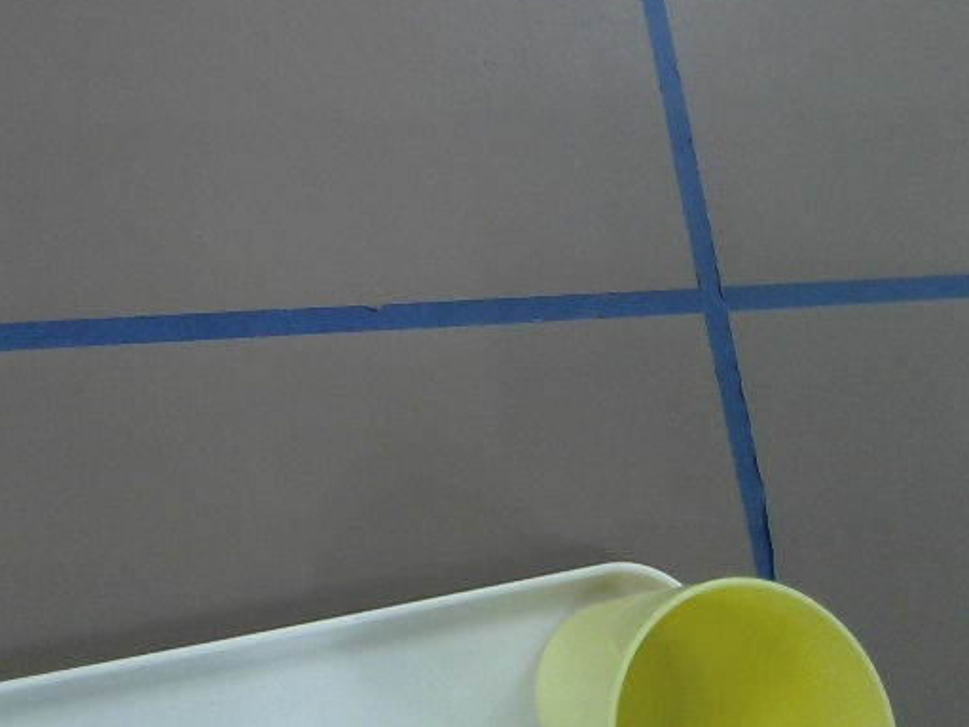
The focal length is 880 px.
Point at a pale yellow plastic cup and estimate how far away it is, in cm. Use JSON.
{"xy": [727, 661], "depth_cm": 27.3}
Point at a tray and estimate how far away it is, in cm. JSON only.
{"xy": [427, 671], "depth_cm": 28.7}
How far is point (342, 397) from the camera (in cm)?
31.0
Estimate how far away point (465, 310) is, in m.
0.326
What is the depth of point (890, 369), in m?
0.345
